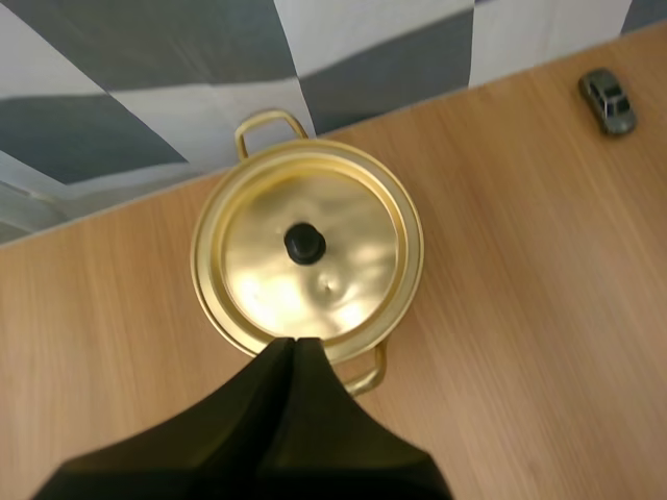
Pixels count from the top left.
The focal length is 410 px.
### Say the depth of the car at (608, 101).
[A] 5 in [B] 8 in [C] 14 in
[C] 14 in

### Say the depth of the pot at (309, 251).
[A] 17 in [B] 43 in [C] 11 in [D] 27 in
[C] 11 in

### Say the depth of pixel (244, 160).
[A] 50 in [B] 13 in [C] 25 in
[B] 13 in

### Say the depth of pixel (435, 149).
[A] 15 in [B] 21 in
[A] 15 in

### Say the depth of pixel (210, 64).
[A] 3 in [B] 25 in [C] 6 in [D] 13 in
[D] 13 in

